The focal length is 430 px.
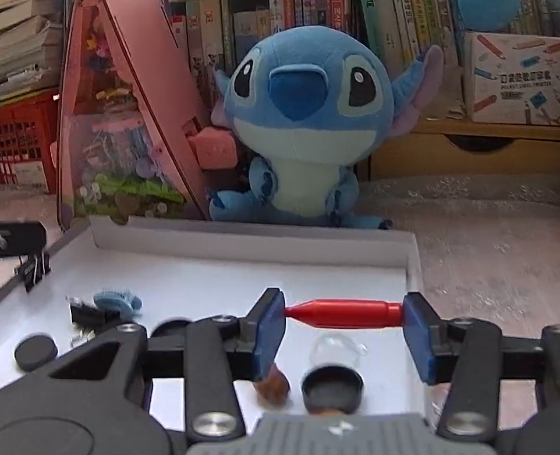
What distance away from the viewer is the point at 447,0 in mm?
412

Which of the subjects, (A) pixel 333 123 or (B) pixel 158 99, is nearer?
(A) pixel 333 123

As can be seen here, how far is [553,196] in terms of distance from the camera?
0.388 meters

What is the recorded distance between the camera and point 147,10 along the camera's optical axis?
1.241ft

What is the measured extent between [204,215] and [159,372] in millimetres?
312

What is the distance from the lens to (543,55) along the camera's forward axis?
0.362m

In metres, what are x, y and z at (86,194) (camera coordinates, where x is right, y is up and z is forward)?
(-0.202, 0.031, 0.419)

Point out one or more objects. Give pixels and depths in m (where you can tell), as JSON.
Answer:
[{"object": "brown nut", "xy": [273, 388]}, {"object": "clear dome", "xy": [338, 347]}, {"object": "binder clip", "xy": [35, 270], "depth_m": 0.319}]

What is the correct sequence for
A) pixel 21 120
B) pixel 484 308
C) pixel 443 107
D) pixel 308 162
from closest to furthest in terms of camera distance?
pixel 484 308 < pixel 308 162 < pixel 443 107 < pixel 21 120

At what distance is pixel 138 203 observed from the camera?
41.2 centimetres

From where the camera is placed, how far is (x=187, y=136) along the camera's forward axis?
415mm

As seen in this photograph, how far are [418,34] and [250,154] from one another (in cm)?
23.8

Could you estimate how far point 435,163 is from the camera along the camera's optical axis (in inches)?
16.83

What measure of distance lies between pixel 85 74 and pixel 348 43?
0.802 feet

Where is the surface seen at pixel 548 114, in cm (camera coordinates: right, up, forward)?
(28.4, 11.8, 38.8)

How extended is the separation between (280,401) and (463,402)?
0.185 m

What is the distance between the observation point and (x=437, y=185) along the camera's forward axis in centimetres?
42.1

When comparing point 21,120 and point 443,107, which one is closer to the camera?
point 443,107
